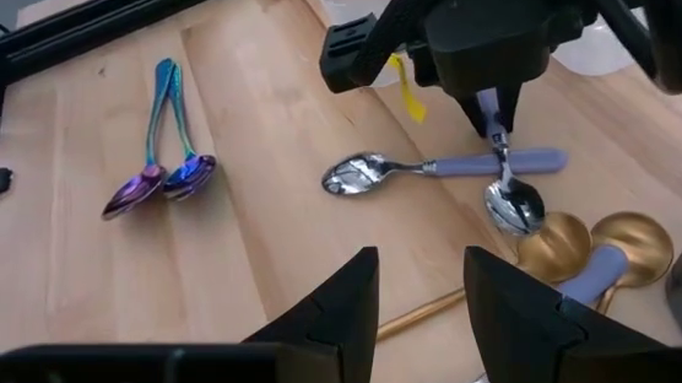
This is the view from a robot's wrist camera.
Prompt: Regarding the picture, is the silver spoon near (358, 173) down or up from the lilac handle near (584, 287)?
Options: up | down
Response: up

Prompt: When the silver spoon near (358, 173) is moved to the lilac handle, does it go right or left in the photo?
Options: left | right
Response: right

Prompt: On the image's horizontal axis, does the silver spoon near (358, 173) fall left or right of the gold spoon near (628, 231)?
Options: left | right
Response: left

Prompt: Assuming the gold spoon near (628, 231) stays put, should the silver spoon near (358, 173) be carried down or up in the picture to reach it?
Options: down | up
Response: down

